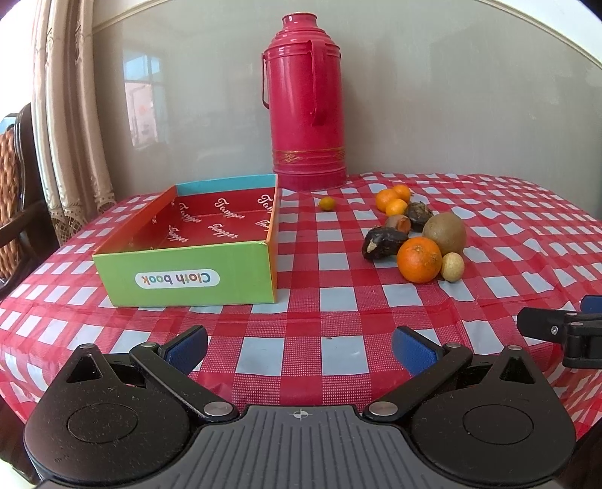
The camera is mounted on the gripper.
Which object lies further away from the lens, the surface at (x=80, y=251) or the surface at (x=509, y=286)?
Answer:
I'd go with the surface at (x=80, y=251).
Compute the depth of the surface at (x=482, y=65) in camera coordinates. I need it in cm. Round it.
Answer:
48 centimeters from the camera.
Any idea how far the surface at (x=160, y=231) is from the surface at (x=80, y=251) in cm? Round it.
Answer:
Somewhere around 17 centimeters.
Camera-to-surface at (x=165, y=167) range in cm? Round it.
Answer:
The depth is 63 centimeters.
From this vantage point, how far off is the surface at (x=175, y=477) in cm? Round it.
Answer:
Approximately 4 centimeters.
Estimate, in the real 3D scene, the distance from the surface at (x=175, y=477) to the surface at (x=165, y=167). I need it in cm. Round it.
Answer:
Close to 73 centimeters.
